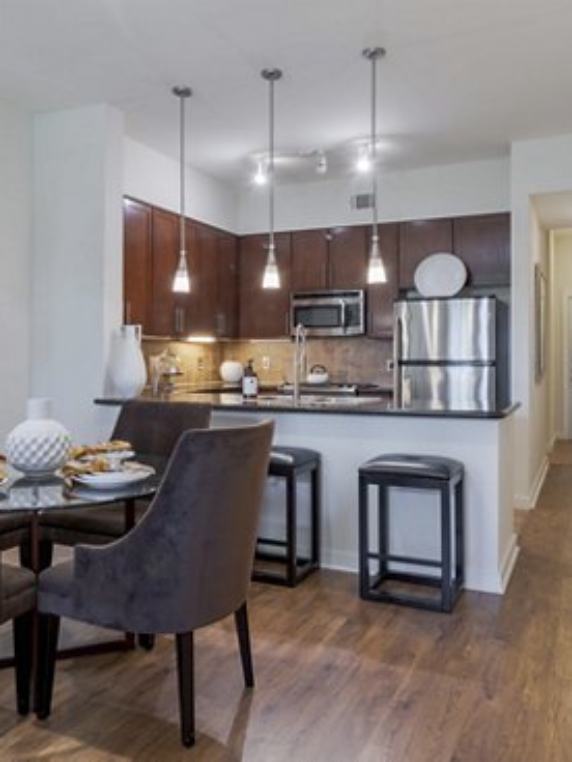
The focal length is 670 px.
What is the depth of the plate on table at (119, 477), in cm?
220.7
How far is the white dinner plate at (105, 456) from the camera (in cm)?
248.6
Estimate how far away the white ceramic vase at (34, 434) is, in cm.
232.0
